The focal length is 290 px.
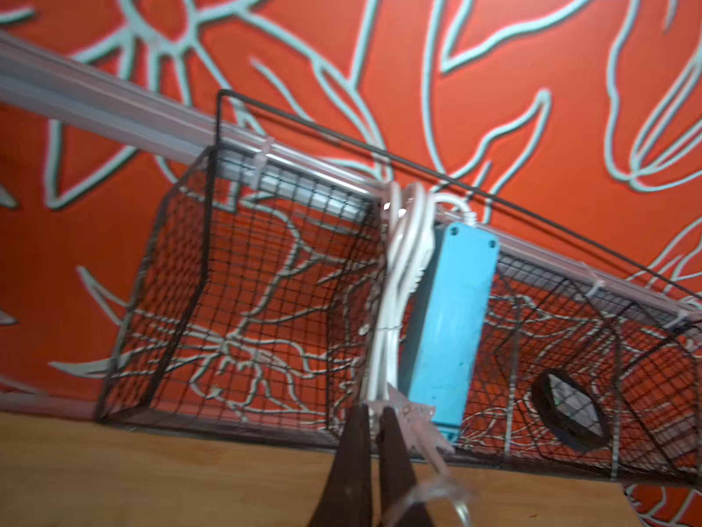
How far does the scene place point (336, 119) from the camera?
9.14 inches

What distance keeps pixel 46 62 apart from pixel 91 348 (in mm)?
302

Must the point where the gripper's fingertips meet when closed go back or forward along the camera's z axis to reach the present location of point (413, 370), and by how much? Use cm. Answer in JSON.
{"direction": "forward", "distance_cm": 12.2}

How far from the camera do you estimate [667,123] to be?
0.231 metres

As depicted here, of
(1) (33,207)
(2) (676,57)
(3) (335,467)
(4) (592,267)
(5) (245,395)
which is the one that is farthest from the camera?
(5) (245,395)

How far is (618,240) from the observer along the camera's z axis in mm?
302

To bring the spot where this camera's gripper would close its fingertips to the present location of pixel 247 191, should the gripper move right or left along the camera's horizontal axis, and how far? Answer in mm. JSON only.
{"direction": "left", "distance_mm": 99}

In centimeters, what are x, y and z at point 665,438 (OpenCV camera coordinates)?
(68.2, 35.5, 58.8)

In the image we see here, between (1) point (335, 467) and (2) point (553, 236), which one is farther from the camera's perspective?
(2) point (553, 236)

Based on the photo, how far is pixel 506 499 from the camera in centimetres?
50.8

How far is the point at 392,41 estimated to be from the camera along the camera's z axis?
0.664 ft

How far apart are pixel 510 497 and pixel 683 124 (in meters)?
0.578

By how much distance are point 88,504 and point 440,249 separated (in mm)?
456

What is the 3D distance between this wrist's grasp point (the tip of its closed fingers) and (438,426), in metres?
0.157

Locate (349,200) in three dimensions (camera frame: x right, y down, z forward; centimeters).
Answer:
(0.0, -5.0, 24.4)

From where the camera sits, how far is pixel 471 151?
0.246m

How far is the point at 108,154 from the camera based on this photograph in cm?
24.9

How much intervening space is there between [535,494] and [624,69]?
2.123ft

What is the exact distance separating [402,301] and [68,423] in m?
0.456

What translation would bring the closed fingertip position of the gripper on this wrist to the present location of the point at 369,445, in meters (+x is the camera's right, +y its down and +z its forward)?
(-0.004, -0.003, -0.018)

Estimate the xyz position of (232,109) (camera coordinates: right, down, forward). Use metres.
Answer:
(-0.088, -0.109, 0.229)

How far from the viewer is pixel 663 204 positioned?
0.277 m

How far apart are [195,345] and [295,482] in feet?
0.747

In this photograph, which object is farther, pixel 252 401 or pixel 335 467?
pixel 252 401

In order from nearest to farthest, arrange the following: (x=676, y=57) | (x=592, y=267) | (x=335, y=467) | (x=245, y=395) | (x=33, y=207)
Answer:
(x=335, y=467) < (x=676, y=57) < (x=33, y=207) < (x=592, y=267) < (x=245, y=395)

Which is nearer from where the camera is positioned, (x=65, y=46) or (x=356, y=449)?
(x=356, y=449)

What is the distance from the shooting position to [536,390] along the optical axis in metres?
0.321
